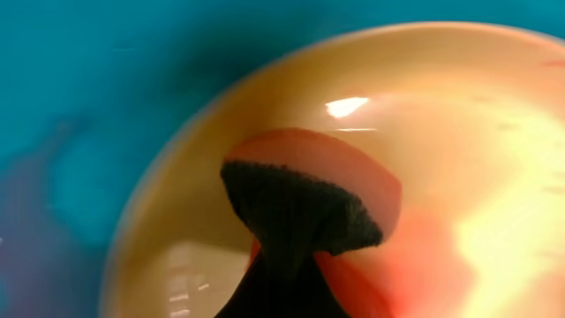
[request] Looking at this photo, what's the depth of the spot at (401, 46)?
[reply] About 8.5 cm.
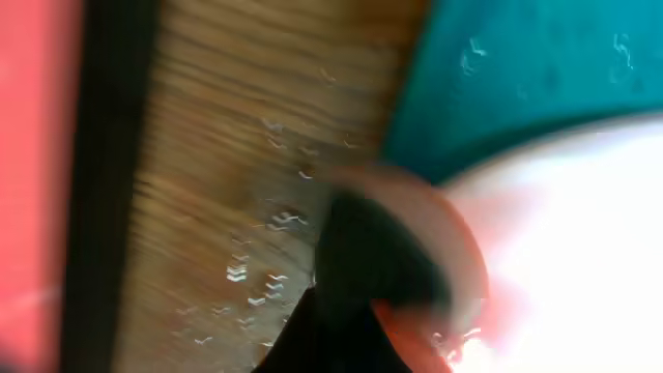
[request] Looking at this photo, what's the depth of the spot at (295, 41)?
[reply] About 11.9 cm.
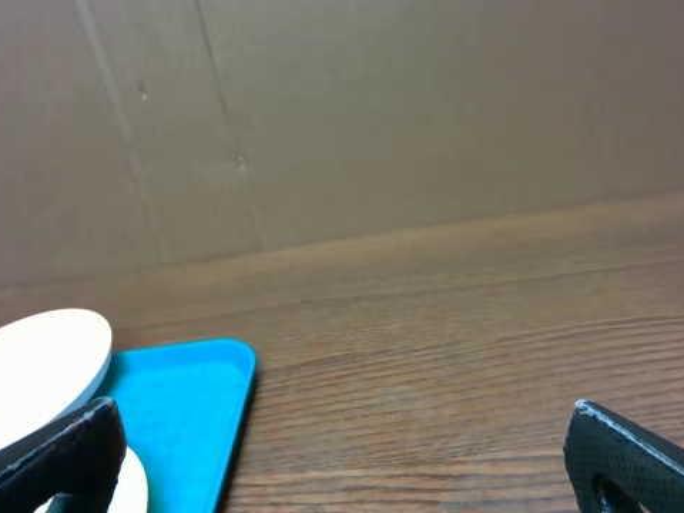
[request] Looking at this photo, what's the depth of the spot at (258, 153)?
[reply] About 60.0 cm.
